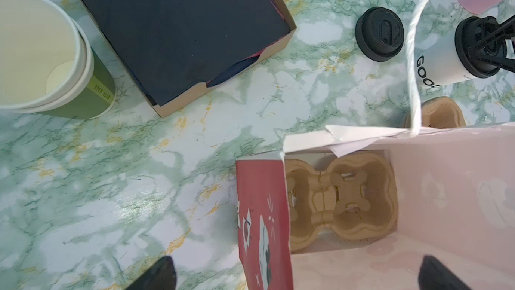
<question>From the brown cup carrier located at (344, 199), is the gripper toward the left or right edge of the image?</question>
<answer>left</answer>
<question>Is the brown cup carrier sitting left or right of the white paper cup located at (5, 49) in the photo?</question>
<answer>right</answer>
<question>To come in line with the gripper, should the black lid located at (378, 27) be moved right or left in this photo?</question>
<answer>left</answer>
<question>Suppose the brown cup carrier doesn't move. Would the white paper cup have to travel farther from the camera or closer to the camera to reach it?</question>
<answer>farther</answer>
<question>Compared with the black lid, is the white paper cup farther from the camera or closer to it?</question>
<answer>closer</answer>
